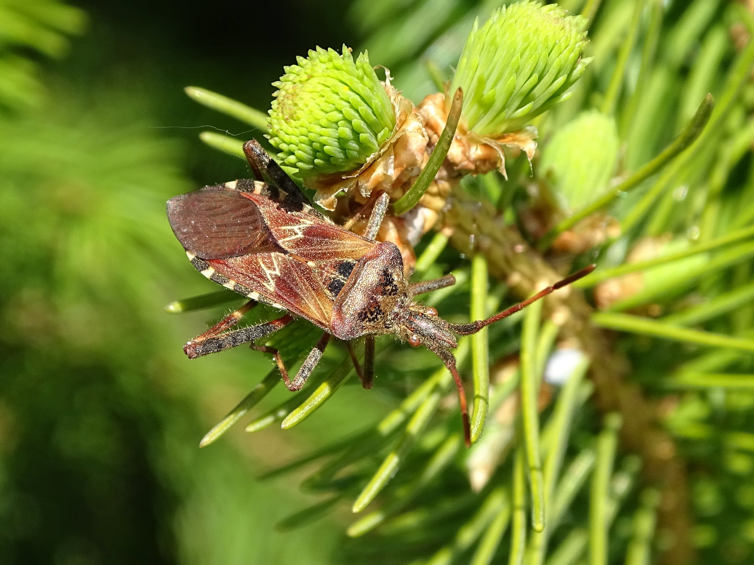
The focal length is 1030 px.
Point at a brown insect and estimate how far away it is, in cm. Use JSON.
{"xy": [309, 273], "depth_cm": 6.7}
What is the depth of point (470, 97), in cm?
5.2
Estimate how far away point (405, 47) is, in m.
0.076
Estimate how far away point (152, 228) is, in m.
0.088
